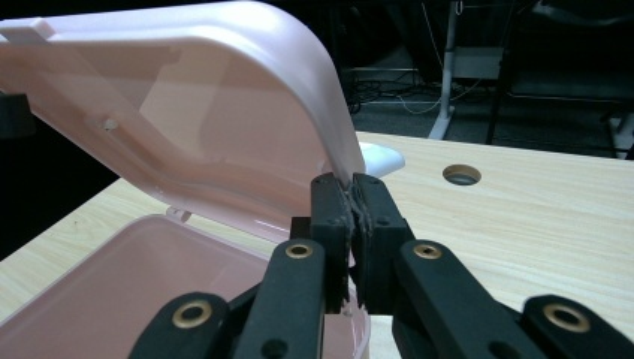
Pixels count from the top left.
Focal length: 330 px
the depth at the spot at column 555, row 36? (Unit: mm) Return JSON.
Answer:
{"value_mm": 957}
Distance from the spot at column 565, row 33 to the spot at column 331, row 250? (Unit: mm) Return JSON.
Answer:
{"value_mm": 1204}
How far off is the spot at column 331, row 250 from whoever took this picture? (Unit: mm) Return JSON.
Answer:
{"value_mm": 76}
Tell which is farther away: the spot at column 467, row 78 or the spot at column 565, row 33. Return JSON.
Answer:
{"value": "spot at column 467, row 78"}
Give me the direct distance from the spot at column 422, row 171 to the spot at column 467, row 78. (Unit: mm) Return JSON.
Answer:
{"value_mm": 1451}
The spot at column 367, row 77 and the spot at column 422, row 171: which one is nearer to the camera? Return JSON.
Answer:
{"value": "spot at column 422, row 171"}
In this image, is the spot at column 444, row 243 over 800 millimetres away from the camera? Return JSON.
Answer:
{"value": false}
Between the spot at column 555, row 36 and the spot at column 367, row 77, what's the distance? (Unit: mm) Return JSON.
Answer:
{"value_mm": 1395}
